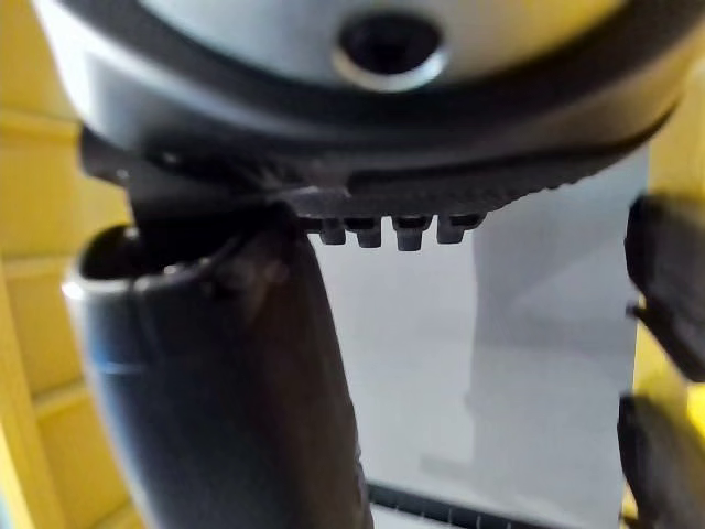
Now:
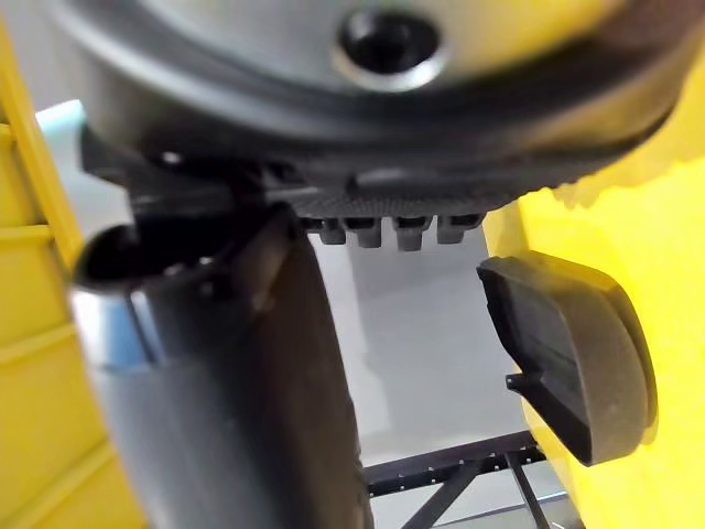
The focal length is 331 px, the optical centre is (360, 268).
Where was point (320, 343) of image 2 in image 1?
on the gripper
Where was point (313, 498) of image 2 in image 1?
on the gripper
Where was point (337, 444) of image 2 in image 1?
on the gripper
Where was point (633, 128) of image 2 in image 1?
on the gripper
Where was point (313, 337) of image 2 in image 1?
on the gripper
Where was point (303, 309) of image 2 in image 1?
on the gripper
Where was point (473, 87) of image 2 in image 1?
on the gripper
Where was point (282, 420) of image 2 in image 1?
on the gripper
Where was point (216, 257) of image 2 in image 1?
on the gripper
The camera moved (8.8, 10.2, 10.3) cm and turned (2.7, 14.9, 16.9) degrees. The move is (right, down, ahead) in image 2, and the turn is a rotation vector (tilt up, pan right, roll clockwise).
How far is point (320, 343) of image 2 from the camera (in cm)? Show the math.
Same point in image 1: it moves with the camera, so can't triangulate
Depth ≈ 6.9 cm
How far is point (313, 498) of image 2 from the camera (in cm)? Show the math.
Same point in image 1: it moves with the camera, so can't triangulate
Depth ≈ 6.4 cm
